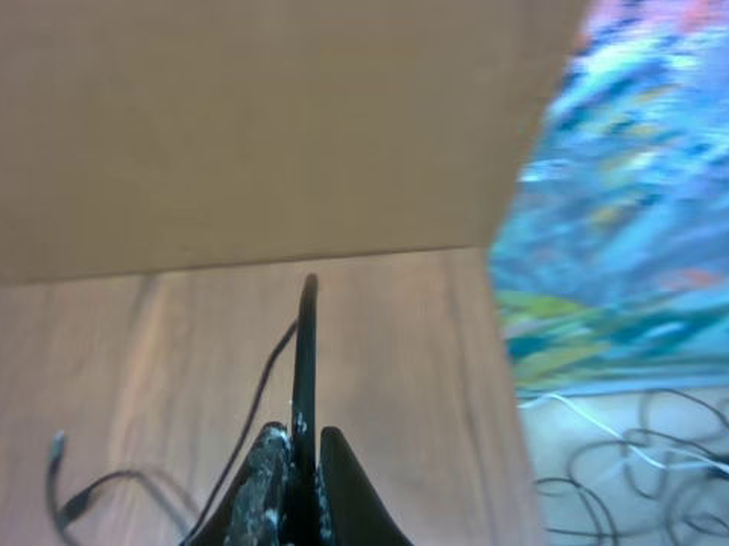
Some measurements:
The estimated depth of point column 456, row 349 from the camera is 54.3 cm.
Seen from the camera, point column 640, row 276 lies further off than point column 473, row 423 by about 25.4 cm.
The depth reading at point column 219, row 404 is 52.1 cm.
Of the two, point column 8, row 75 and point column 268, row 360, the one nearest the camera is point column 8, row 75.
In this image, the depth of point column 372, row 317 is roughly 56.3 cm.
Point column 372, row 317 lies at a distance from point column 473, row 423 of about 15.2 cm.
